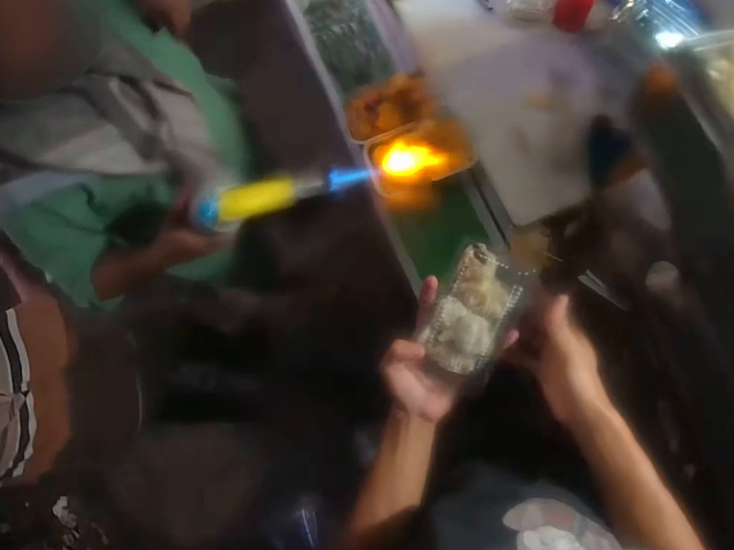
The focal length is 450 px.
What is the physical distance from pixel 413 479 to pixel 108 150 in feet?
1.978

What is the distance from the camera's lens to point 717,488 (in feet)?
1.481

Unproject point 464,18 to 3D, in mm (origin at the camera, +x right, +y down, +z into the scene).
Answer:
(147, -450, 671)

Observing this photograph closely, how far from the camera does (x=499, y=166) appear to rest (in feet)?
2.038

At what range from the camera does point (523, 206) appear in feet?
1.977

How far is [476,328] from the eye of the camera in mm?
452

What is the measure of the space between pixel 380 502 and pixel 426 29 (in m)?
0.722

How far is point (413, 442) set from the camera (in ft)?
1.606

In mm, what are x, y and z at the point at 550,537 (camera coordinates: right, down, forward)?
(155, 240, 326)

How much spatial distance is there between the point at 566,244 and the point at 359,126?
1.174ft

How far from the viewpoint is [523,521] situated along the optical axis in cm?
35.0

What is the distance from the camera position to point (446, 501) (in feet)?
1.348

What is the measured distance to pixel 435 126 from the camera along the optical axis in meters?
0.647

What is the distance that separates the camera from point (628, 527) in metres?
0.331

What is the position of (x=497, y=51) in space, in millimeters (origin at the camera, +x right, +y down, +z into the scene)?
(200, -380, 657)
